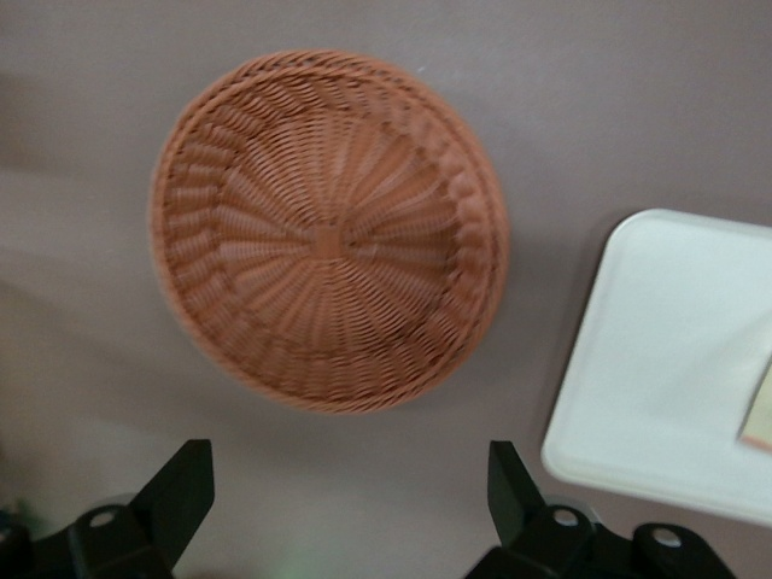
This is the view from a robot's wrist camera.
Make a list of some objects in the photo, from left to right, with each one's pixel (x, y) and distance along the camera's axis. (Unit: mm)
1. brown wicker basket: [326, 227]; 405 mm
2. white plastic cutting board: [672, 351]; 411 mm

